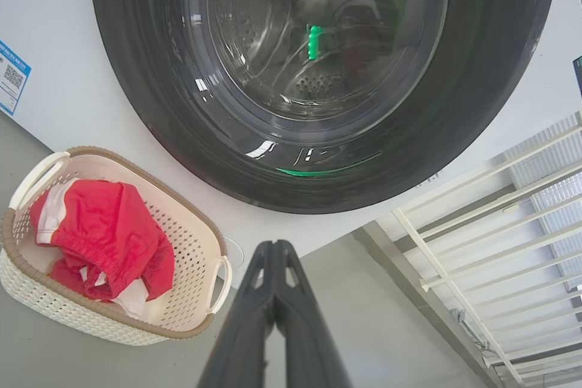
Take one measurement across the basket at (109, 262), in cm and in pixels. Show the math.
True size ≈ 23.6 cm
Edge pixels: (74, 327), (156, 179)
Size in the image = √((156 - 74)² + (327 - 179)²) = 169 px
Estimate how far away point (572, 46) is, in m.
0.315
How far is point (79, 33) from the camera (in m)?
0.368
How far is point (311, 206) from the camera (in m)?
0.433
